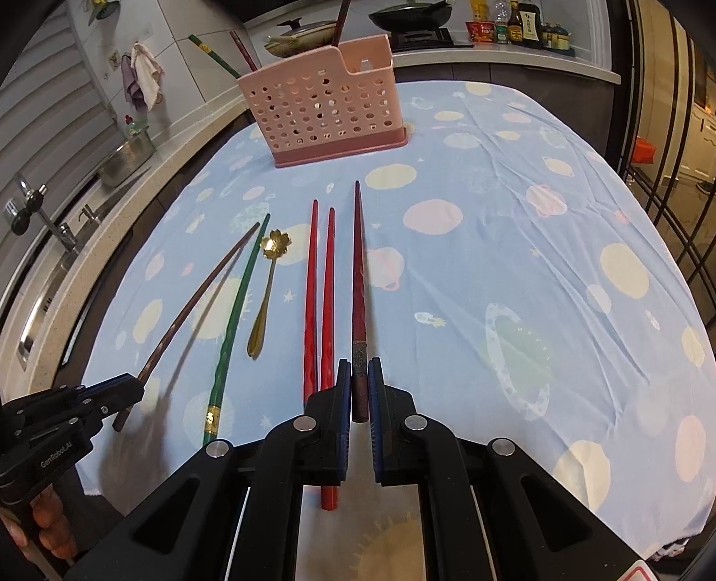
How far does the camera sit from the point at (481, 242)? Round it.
~19 cm

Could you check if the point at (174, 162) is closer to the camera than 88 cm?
yes

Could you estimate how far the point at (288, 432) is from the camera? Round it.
~7 cm

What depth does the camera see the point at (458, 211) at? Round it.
~22 cm

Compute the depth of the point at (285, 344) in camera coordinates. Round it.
~18 cm

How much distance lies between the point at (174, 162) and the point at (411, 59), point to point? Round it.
~70 cm

